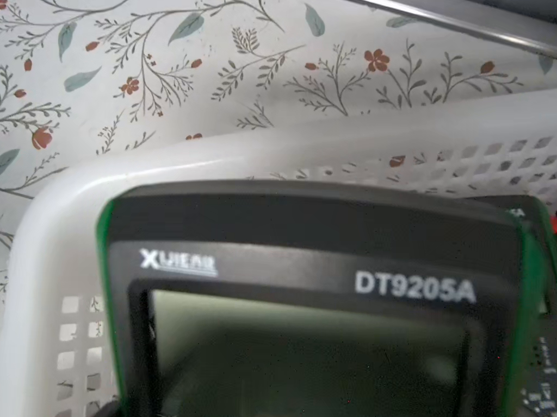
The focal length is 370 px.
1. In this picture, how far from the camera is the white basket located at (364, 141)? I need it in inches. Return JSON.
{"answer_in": 6.1}
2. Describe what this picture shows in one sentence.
A dark grey device with green edges, a blank screen and the label DT9205A is seen close up in front of a white plastic basket on a floral-patterned surface.
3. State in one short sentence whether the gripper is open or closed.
The gripper's jaws aren't clearly in view, so I can't tell.
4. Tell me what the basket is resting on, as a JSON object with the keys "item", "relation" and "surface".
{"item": "basket", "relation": "on", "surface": "floral-patterned covering"}
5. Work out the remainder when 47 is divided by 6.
The remainder is 5.
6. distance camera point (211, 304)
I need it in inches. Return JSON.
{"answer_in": 2.9}
